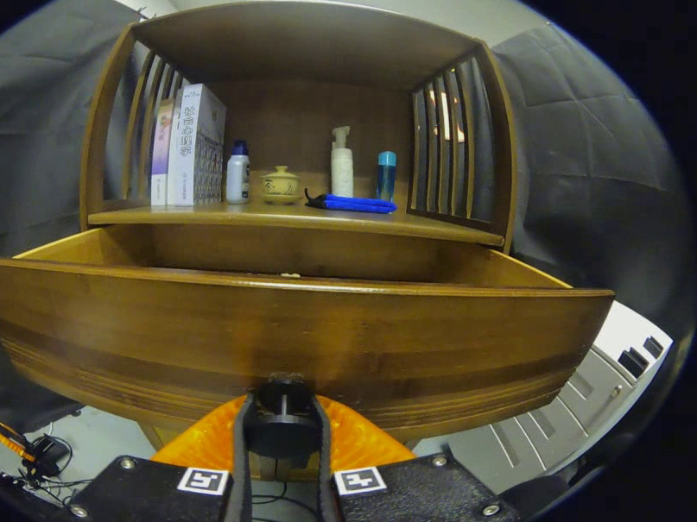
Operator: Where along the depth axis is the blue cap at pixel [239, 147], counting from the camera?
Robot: 45.0 cm
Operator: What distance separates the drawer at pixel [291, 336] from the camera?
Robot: 13.2 cm
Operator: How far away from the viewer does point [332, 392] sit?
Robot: 14.6 cm
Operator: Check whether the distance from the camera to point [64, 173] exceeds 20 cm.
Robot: Yes
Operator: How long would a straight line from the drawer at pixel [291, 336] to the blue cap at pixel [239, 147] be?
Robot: 45.5 cm
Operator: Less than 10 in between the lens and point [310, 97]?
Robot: No
